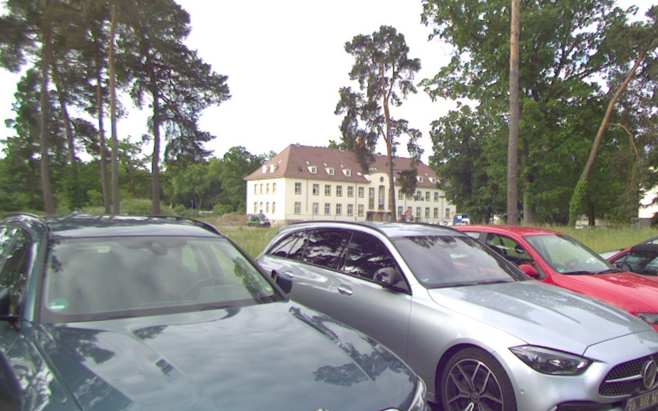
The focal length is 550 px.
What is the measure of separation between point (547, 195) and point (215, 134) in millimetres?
29526

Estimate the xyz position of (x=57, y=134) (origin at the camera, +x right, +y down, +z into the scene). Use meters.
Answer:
(-23.95, -5.99, 51.75)

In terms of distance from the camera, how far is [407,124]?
5921 centimetres

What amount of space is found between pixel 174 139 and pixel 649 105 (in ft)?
131

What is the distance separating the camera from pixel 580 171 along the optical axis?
46.6 metres

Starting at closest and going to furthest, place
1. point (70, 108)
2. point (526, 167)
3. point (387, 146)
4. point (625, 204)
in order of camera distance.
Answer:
point (625, 204) → point (526, 167) → point (70, 108) → point (387, 146)

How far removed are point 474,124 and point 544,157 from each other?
1221 inches

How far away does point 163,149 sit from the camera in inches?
1892

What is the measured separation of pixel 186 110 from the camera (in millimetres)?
50008

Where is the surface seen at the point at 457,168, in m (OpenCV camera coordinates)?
(17.52, -4.86, 73.81)

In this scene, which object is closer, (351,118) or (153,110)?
(153,110)

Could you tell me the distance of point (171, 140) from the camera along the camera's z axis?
48.6 metres

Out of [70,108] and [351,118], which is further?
[351,118]

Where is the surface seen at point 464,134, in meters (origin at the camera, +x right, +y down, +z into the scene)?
(18.61, -9.30, 74.62)

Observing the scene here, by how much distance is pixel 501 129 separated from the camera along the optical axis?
4917 centimetres

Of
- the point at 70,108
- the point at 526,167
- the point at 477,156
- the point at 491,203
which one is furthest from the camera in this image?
the point at 477,156

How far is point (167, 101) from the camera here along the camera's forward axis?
49.5 meters

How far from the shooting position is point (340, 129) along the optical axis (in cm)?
5793

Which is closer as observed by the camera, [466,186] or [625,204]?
[625,204]

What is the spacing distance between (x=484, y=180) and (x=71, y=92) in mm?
49756

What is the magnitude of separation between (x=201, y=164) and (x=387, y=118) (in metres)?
20.8

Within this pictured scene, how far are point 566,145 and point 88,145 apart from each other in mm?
40618

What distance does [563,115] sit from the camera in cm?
4678
